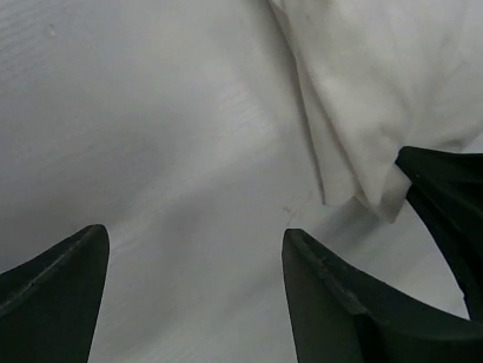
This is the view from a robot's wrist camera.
Prompt: In image terms, is the cloth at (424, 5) left of the end effector? Return a boolean.
Response: false

